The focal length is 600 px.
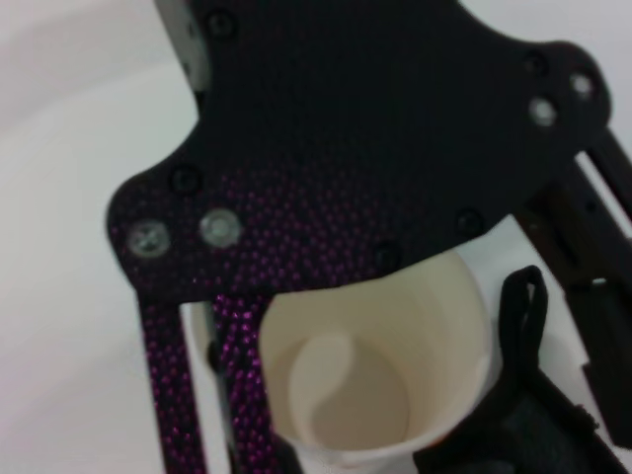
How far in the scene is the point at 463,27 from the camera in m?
0.101

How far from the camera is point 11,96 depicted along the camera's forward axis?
307 millimetres

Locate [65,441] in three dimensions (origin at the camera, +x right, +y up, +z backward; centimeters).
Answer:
(-9.2, -7.3, -21.7)

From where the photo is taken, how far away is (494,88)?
0.102m

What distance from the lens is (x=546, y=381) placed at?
221mm

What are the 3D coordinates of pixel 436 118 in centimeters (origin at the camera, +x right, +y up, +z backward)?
(1.9, 2.0, -9.9)

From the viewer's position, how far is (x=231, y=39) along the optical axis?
0.094m

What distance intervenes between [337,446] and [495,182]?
0.144 metres

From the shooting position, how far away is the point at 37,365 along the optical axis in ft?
0.760

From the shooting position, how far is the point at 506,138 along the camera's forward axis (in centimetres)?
10.1

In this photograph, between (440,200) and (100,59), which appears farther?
(100,59)

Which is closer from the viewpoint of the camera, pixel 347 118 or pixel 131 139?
pixel 347 118

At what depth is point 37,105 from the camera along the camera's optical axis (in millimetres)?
304

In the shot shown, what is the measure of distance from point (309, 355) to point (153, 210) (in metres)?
0.151

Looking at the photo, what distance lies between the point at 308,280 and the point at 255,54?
0.037m

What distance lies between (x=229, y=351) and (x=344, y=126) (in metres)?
0.039

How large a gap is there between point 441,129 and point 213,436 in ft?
0.537

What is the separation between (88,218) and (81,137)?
0.161ft

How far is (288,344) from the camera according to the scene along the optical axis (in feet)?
0.760

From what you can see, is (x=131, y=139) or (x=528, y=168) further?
(x=131, y=139)

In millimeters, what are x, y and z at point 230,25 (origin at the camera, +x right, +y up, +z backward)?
(-14, 33, -94)
